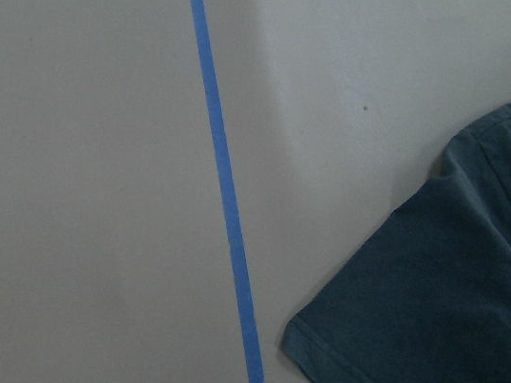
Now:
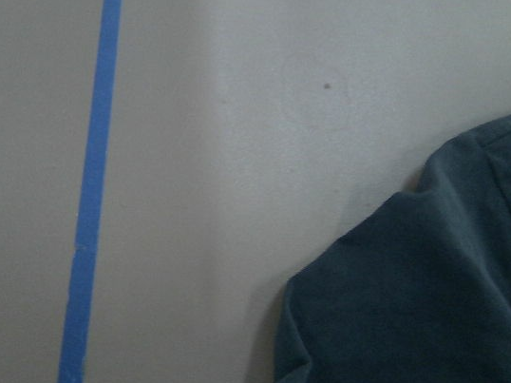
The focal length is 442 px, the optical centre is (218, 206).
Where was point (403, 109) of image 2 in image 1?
[419, 117]
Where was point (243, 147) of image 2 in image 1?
[320, 160]
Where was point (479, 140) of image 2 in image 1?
[473, 134]
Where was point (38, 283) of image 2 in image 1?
[213, 270]
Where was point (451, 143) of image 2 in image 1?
[456, 139]
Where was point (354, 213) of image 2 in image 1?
[400, 195]
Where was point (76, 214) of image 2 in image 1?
[224, 221]
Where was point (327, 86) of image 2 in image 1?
[366, 107]
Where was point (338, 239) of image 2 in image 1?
[393, 215]
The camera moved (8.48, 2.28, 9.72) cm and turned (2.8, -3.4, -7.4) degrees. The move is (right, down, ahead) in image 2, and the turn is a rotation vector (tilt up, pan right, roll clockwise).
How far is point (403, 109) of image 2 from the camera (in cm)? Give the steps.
In image 1: (419, 117)
Lens distortion: small
Without the rotation = (419, 117) rotated by (-2.8, 3.4, 7.4) degrees = (459, 166)
Shift in y = 166 - 109 = 57 px
Pixels from centre = 166 - 206 = -40 px
Depth = (focal length · move down - pixels from centre · move ahead) / shift = (442 · 2.28 - (-40) · 9.72) / 57 = (1007.76 - (-388.8)) / 57 = 1396.56 / 57 = 24.5 cm
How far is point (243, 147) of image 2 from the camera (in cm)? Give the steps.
In image 1: (320, 160)
Lens distortion: small
Without the rotation = (320, 160) rotated by (-2.8, 3.4, 7.4) degrees = (351, 197)
Shift in x = 351 - 243 = 108 px
Pixels from centre = 351 - 218 = 133 px
Depth = (focal length · move right - pixels from centre · move ahead) / shift = (442 · 8.48 - 133 · 9.72) / 108 = (3748.16 - 1292.76) / 108 = 2455.4 / 108 = 22.7 cm
